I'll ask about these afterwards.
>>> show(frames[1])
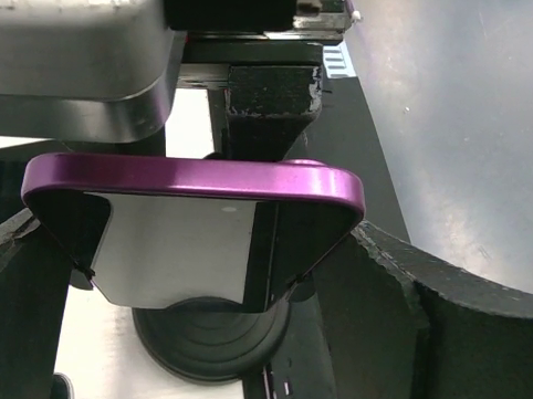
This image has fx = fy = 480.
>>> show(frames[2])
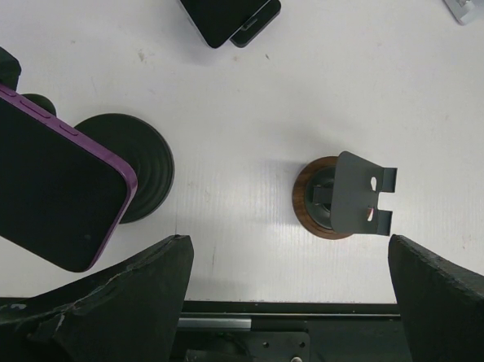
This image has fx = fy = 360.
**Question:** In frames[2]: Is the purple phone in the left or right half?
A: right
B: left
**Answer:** B

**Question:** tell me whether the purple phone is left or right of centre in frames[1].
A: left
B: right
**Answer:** A

